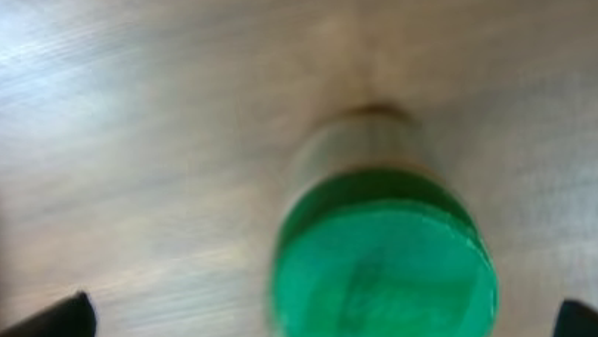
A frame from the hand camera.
- Point (135, 280) — depth?
a. 25 centimetres
b. 45 centimetres
c. 82 centimetres
- a
- Give me the depth of point (293, 70).
a. 20 centimetres
b. 11 centimetres
c. 36 centimetres
d. 64 centimetres
- a
- For this image, determine the depth of point (238, 93).
a. 21 centimetres
b. 35 centimetres
- a
- Compute the depth of point (425, 74) in camera coordinates.
a. 39 centimetres
b. 20 centimetres
- b
- Along the viewing direction, how far away is point (285, 34)?
a. 29 centimetres
b. 42 centimetres
c. 20 centimetres
d. 13 centimetres
- c
- How far off is point (576, 324) from whoever took this picture?
a. 30 centimetres
b. 57 centimetres
c. 8 centimetres
d. 16 centimetres
- c
- What is the direct line distance between point (425, 74) and point (576, 324)?
a. 4 centimetres
b. 9 centimetres
c. 6 centimetres
d. 13 centimetres
- d
